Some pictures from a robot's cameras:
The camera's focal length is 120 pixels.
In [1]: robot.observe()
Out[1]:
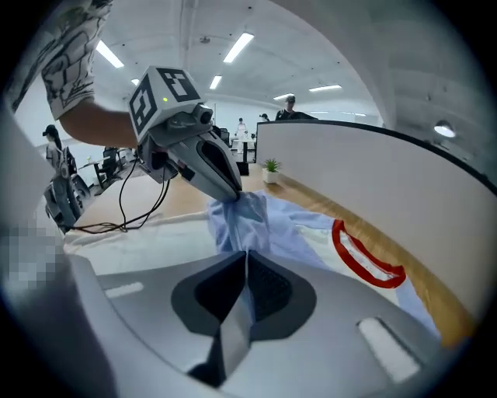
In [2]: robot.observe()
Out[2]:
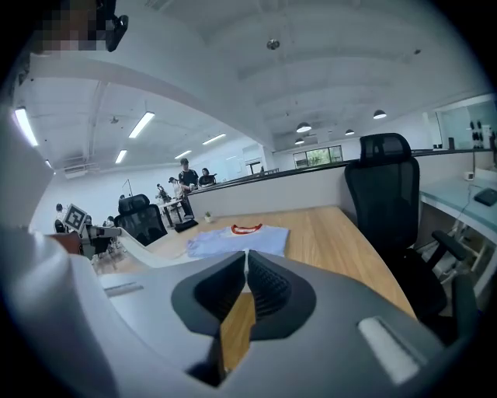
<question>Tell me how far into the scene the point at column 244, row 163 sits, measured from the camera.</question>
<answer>5.454 metres</answer>
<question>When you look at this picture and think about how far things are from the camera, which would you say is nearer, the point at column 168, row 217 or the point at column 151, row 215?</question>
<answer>the point at column 151, row 215</answer>
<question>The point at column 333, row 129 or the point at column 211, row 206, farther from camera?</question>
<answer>the point at column 333, row 129</answer>
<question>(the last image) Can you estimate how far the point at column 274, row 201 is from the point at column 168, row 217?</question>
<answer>3.974 metres</answer>
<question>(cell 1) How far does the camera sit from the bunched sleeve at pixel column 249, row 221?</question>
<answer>0.143 metres</answer>
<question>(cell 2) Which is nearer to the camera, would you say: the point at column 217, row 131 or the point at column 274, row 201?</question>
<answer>the point at column 274, row 201</answer>
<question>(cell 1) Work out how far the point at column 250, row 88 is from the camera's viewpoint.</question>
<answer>4.159 metres</answer>
